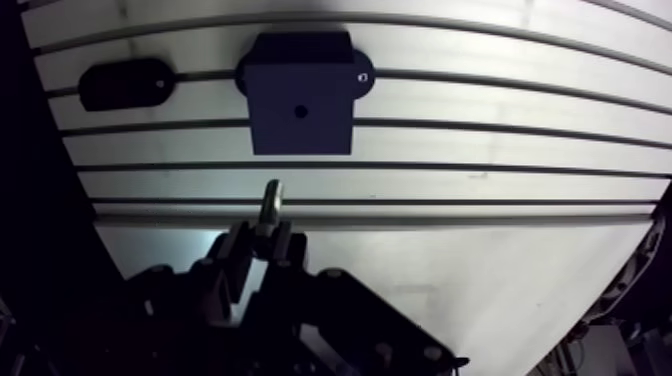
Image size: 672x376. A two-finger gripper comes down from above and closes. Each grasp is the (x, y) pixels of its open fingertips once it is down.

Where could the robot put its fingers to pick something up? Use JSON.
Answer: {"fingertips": [[114, 114], [117, 51]]}

